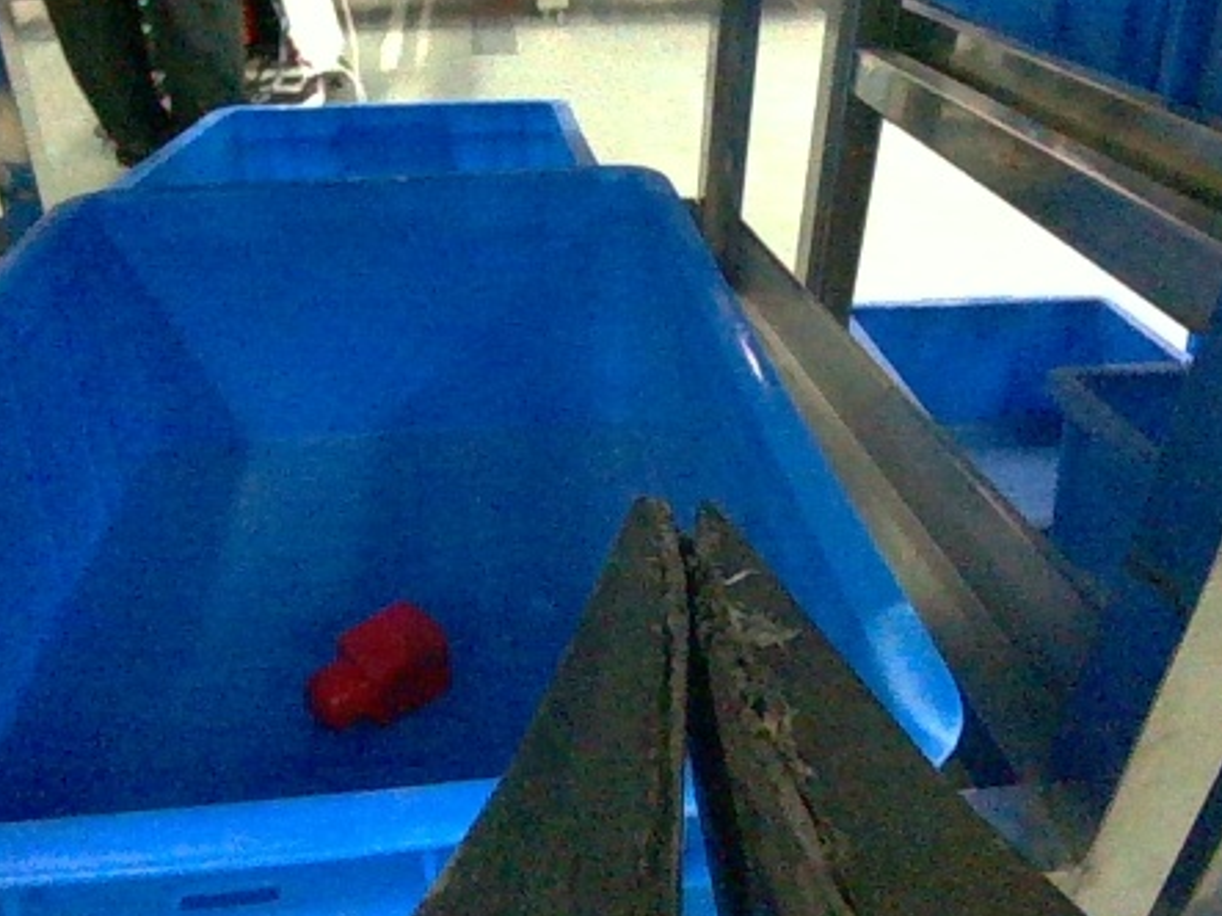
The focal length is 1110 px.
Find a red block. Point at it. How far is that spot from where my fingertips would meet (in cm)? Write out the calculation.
Where the fingertips would meet: pixel (671, 545), depth ≈ 10.1 cm
Red block: pixel (384, 663), depth ≈ 47.1 cm
Forward = object depth − fingertip depth = 47.1 − 10.1 = 37.0 cm
Right of the fingertips ≈ -8.9 cm
Down from the fingertips ≈ 13.4 cm
Total distance = √(forward² + right² + down²) = √(37.0² + (-8.9)² + 13.4²) = 40.3 cm
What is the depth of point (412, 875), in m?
0.235
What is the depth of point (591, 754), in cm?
7.0
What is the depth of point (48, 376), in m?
0.529
